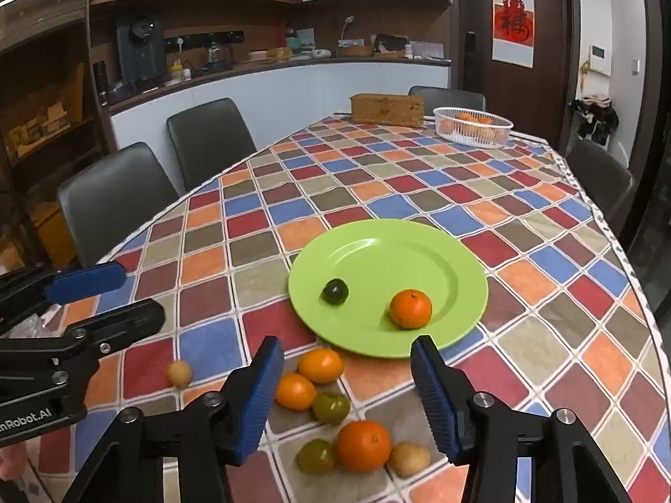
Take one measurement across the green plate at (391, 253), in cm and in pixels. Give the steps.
True size ~ 21.7 cm
Opposite edges: (287, 288), (488, 288)
Size in the image = 488 - 287 = 201 px
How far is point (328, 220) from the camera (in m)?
0.452
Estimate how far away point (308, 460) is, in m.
0.174
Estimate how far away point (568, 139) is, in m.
1.639
